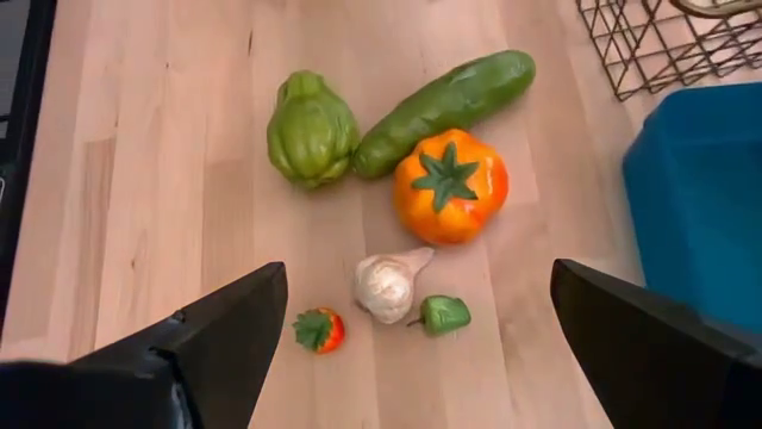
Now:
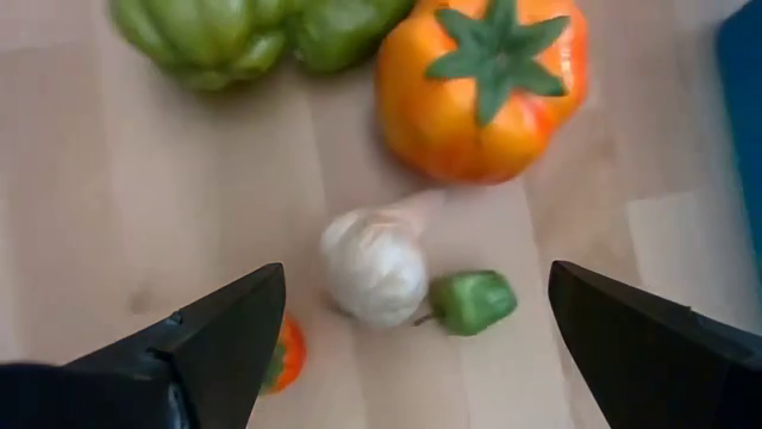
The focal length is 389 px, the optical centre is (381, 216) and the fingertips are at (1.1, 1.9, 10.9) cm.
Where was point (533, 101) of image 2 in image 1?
[464, 202]
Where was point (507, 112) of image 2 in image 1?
[449, 207]
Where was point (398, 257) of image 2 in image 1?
[393, 279]
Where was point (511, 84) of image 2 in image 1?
[451, 193]
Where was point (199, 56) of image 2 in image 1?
[305, 172]
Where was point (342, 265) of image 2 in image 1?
[363, 281]
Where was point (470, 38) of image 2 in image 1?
[434, 169]
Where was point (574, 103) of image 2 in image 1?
[497, 202]
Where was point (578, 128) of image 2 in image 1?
[521, 215]
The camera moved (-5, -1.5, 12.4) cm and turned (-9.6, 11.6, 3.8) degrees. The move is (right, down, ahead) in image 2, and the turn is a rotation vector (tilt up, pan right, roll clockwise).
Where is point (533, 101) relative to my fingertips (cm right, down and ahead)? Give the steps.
Same point in image 1: (464, 202)
Lens distortion: small
Corrected for the turn = (464, 202) rotated by (9.6, -11.6, -3.8) degrees = (382, 134)
Parallax in x = 382 - 533 = -151 px
Pixels from centre = 382 - 381 = 1 px
Depth = (focal length × move right - pixels from centre × move ahead) / parallax = (389 × (-5) - 1 × 12.4) / (-151) = (-1945 - 12.4) / (-151) = -1957.4 / (-151) = 13.0 cm
Right of the camera = (x - centre x) × depth / focal length = (533 - 381) × 13.0 / 389 = 5.1 cm
Down from the camera = (y - centre y) × depth / focal length = (101 - 216) × 13.0 / 389 = -3.8 cm
From the fingertips = (right, down, depth) - fingertips = (5.1, -3.8, 13.0) - (1.1, 1.9, 10.9) = (4.0, -5.7, 2.1) cm
Between the fingers? no
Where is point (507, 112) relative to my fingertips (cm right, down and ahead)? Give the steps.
Same point in image 1: (449, 207)
Lens distortion: small
Corrected for the turn = (449, 207) rotated by (9.6, -11.6, -3.8) degrees = (367, 139)
Parallax in x = 367 - 507 = -140 px
Pixels from centre = 367 - 381 = -14 px
Depth = (focal length × move right - pixels from centre × move ahead) / parallax = (389 × (-5) - (-14) × 12.4) / (-140) = (-1945 - (-173.6)) / (-140) = -1771.4 / (-140) = 12.7 cm
Right of the camera = (x - centre x) × depth / focal length = (507 - 381) × 12.7 / 389 = 4.1 cm
Down from the camera = (y - centre y) × depth / focal length = (112 - 216) × 12.7 / 389 = -3.4 cm
From the fingertips = (right, down, depth) - fingertips = (4.1, -3.4, 12.7) - (1.1, 1.9, 10.9) = (3.0, -5.3, 1.8) cm
Between the fingers? no
